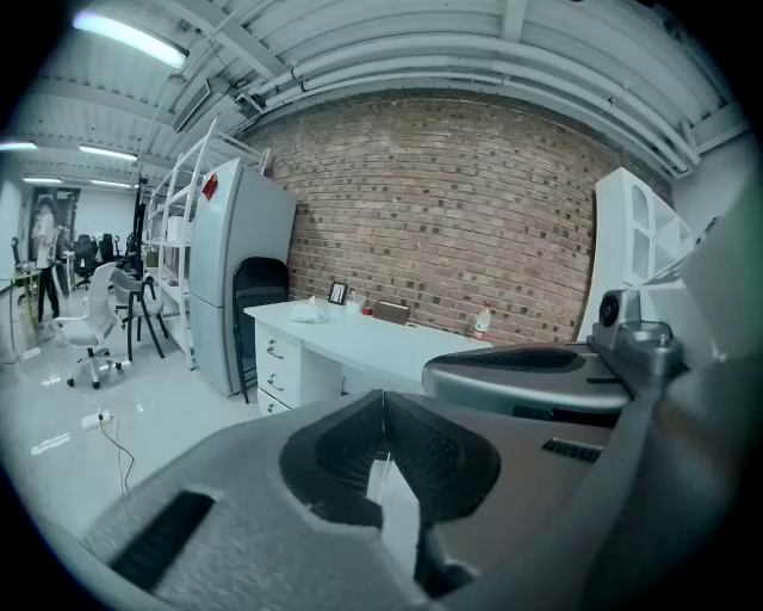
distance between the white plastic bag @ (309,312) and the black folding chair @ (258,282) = 57 cm
